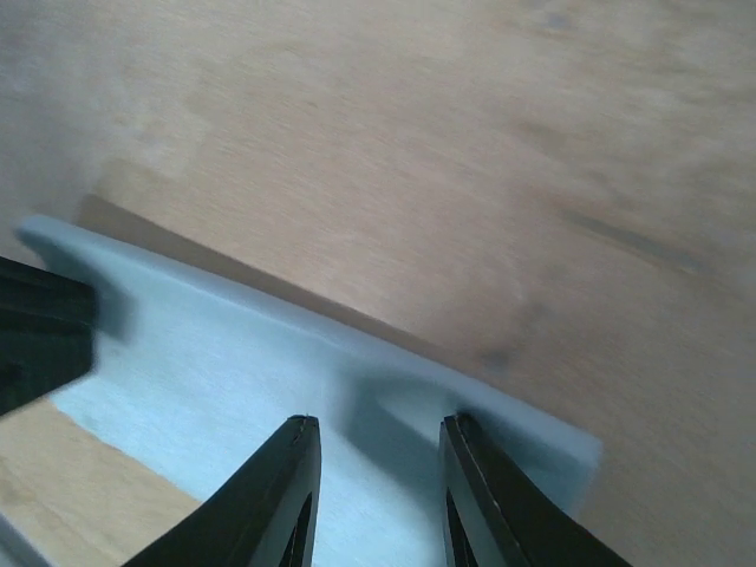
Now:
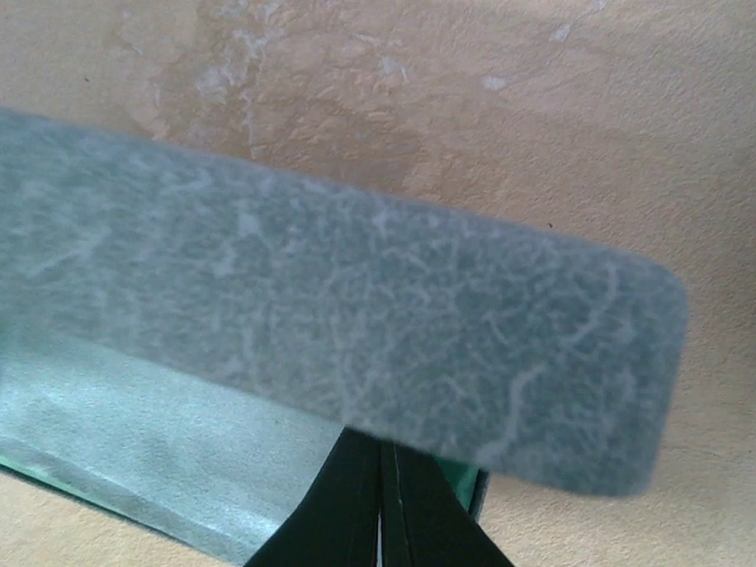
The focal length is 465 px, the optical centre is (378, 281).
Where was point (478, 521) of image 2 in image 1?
on the gripper
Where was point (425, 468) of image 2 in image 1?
on the gripper
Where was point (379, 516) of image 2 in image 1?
on the gripper
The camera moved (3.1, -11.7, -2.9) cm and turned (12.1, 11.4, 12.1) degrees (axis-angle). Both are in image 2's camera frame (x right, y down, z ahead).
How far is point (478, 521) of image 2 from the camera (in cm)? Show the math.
Same point in image 1: it moves with the camera, so can't triangulate
Depth by eye ≈ 5.5 cm
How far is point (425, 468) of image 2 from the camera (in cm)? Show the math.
Same point in image 1: it moves with the camera, so can't triangulate
Depth by eye ≈ 6.8 cm
